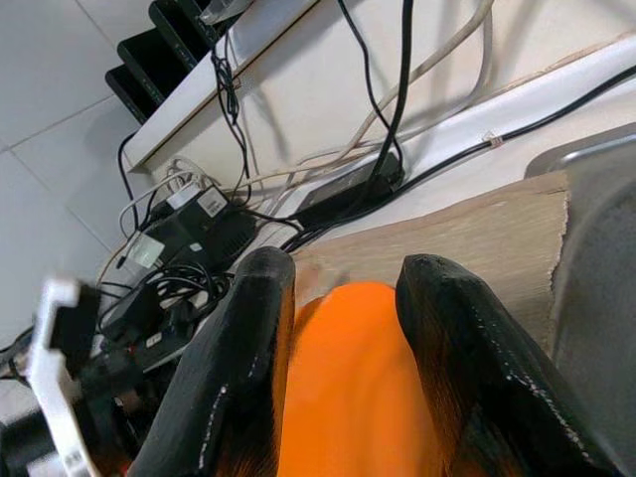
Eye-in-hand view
Let me know the depth of the spot at [453, 133].
A. 10 cm
B. 20 cm
C. 40 cm
D. 81 cm
C.
Pick the farther one: the spot at [39, 391] or the spot at [382, 135].
A. the spot at [39, 391]
B. the spot at [382, 135]
B.
What's the z-distance of the spot at [296, 203] from the camera?
A. 115 cm
B. 55 cm
C. 166 cm
D. 79 cm
B.
Between the spot at [431, 97] and the spot at [453, 133], what's the distance?
A. 3 cm
B. 4 cm
B.
Which one is more distant from the lens: the spot at [431, 97] or the spot at [616, 150]?
A. the spot at [431, 97]
B. the spot at [616, 150]
A.
